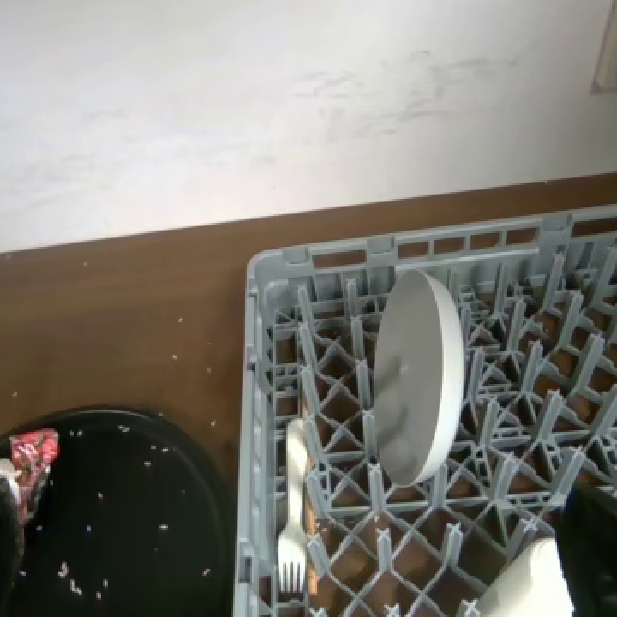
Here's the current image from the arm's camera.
Q: What's the end-effector-frame vertical offset between the gripper's line and the white fork in cm? A rough figure will do.
A: down: 32cm
Q: What's the approach distance from the fingertips to the white fork in cm? A rough figure will do.
A: 29cm
